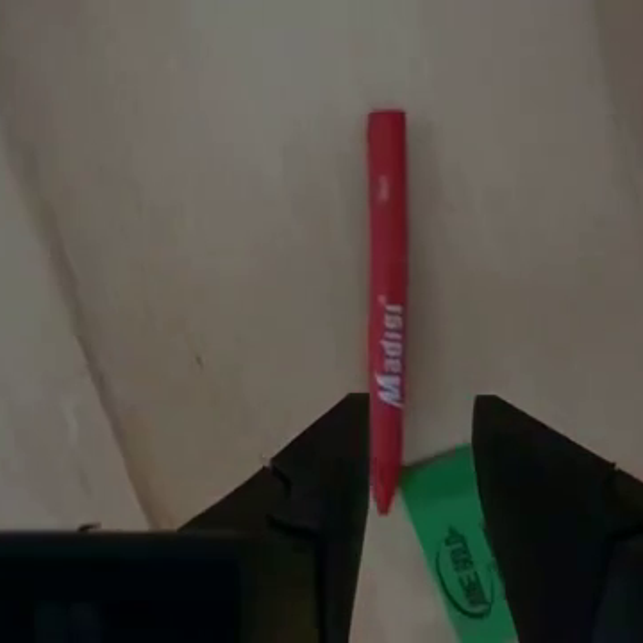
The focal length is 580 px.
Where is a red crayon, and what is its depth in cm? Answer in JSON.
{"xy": [386, 304], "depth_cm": 12.7}
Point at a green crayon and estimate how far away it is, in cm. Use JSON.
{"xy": [452, 543], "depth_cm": 14.0}
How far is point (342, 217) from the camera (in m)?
0.127
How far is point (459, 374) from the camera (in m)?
0.135
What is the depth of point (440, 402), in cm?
13.6
